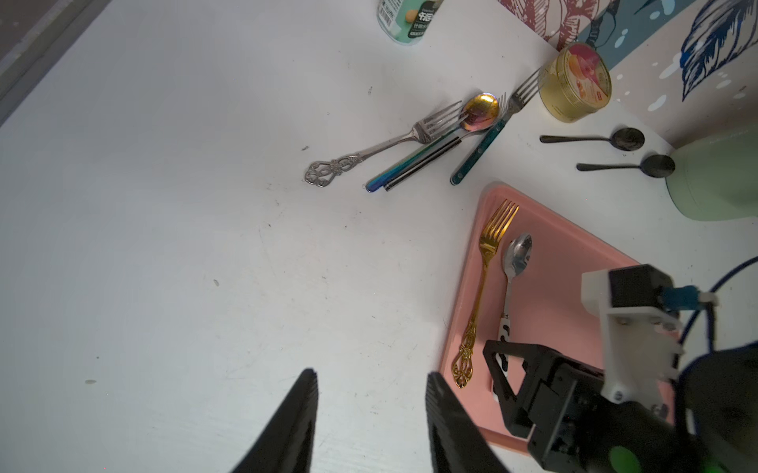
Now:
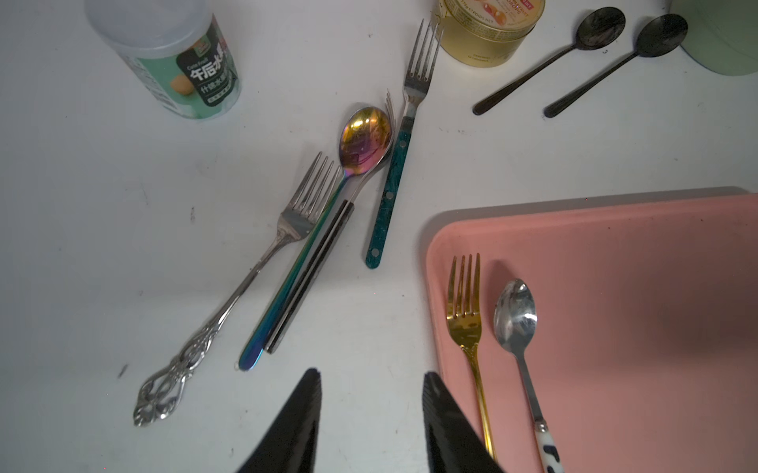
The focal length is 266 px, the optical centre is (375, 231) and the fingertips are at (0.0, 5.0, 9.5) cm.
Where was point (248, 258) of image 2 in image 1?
[390, 133]
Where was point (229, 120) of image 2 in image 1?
[409, 51]
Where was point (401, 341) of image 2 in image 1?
[452, 232]
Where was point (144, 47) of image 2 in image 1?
out of view
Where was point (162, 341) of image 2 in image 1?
[330, 146]
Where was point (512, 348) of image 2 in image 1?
[508, 271]
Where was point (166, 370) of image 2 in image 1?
[327, 163]
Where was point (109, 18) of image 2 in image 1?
out of view
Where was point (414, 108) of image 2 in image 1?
[510, 114]
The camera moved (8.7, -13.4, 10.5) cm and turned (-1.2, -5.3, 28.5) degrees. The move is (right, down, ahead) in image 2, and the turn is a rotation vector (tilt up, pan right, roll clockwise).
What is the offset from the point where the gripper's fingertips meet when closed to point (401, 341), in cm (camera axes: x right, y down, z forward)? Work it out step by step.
In image 1: (452, 232)
Lens distortion: small
Corrected for the turn = (452, 232) rotated by (1.2, 5.3, -28.5) degrees = (468, 182)
Parallax in y = 182 - 341 = -159 px
Pixels from centre = 182 - 231 = -49 px
Depth = (focal length · move down - pixels from centre · move ahead) / parallax = (266 · (-13.4) - (-49) · 10.5) / (-159) = (-3564.4 - (-514.5)) / (-159) = -3049.9 / (-159) = 19.2 cm
Right of the camera ≈ 1.9 cm
Down from the camera ≈ 7.4 cm
From the fingertips = (right, down, depth) - fingertips = (1.9, 7.4, 19.2) - (0.0, 5.0, 9.5) = (1.9, 2.4, 9.7) cm
Between the fingers? no
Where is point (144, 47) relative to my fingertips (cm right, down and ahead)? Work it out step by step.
In image 1: out of view, so can't triangulate
Depth by eye ≈ 15.7 cm
Right of the camera ≈ -13.7 cm
Down from the camera ≈ -10.3 cm
From the fingertips = (right, down, depth) - fingertips = (-13.7, -10.3, 15.7) - (0.0, 5.0, 9.5) = (-13.7, -15.3, 6.2) cm
Between the fingers? no
